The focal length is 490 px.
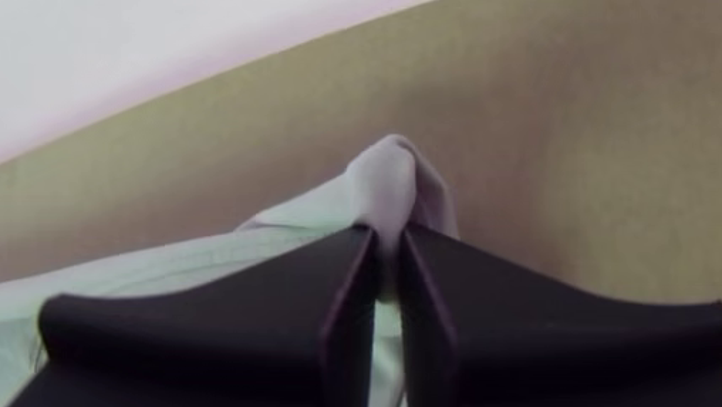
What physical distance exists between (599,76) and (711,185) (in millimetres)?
53

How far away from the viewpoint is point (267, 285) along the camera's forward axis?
6.6cm

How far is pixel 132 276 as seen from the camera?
6.93 inches

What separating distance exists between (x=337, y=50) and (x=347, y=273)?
13.2 centimetres

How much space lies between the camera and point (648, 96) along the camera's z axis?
13.5 cm

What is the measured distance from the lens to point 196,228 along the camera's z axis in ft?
0.65

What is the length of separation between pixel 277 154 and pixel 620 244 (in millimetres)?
127

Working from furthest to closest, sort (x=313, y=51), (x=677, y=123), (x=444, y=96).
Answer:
1. (x=313, y=51)
2. (x=444, y=96)
3. (x=677, y=123)

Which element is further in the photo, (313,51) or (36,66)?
(36,66)

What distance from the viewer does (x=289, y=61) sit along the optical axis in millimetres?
193

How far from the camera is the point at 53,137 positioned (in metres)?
0.27

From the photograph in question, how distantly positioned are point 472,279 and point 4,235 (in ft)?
1.06

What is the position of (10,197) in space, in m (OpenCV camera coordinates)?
(-0.238, 0.009, 0.271)

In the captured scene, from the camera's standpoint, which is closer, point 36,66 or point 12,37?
point 12,37

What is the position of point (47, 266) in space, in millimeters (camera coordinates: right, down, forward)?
(-179, 45, 240)

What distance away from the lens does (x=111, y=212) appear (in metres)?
0.22

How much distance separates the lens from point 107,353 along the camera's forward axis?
42 millimetres

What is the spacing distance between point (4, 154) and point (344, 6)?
0.28 m

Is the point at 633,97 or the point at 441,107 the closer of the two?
the point at 633,97

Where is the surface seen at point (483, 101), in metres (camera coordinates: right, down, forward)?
(0.041, -0.034, 0.158)

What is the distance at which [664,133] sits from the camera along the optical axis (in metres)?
0.13

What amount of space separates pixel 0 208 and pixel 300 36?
0.829 feet

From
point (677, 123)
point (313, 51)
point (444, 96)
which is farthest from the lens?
point (313, 51)
